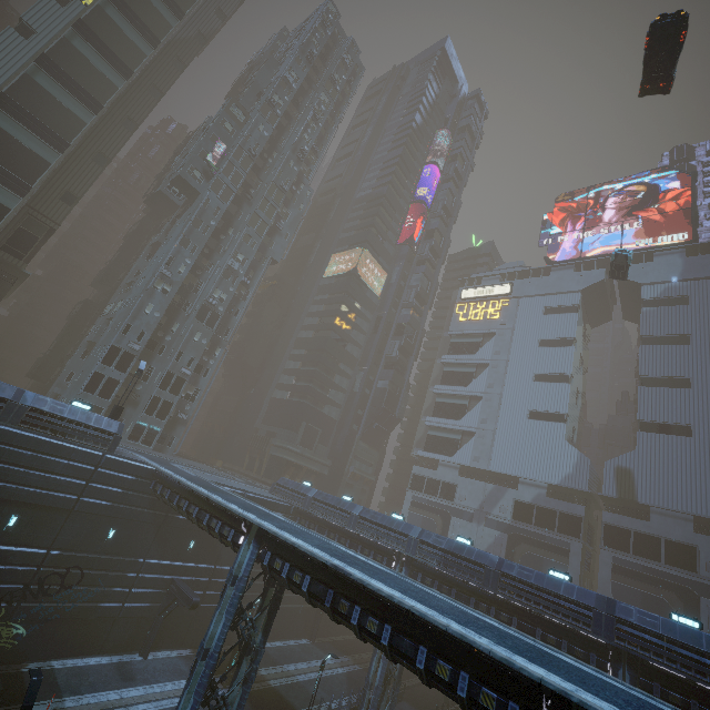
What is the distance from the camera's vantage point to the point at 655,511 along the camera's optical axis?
39.0m

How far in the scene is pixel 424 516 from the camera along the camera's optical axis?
5344cm

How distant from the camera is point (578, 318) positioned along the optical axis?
5475 centimetres

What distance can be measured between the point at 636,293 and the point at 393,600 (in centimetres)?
6151

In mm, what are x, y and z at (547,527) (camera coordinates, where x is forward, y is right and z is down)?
(44062, 23890, 21412)

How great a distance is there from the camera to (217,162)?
46031mm

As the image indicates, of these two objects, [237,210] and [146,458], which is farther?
[237,210]

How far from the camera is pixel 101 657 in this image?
23562mm

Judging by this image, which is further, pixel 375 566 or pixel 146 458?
pixel 146 458

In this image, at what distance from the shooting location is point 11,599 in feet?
66.6

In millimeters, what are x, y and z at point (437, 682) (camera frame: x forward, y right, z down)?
(10625, 2474, 9812)

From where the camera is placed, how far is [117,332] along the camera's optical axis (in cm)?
3631

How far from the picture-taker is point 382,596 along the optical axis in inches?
485

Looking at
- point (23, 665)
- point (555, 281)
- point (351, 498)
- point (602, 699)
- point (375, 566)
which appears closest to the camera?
point (602, 699)

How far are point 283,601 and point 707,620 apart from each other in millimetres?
40113

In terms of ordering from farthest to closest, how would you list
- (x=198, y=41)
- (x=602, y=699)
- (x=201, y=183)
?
1. (x=198, y=41)
2. (x=201, y=183)
3. (x=602, y=699)

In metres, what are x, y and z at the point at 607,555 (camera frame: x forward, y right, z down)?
(39.56, 28.13, 22.32)

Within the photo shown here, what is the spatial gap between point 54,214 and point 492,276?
65.1 m

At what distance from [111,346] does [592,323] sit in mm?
72159

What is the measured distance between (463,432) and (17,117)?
64002 mm

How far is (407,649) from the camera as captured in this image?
1127cm

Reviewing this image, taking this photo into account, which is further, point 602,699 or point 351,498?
point 351,498

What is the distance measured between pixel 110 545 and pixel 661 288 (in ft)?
223
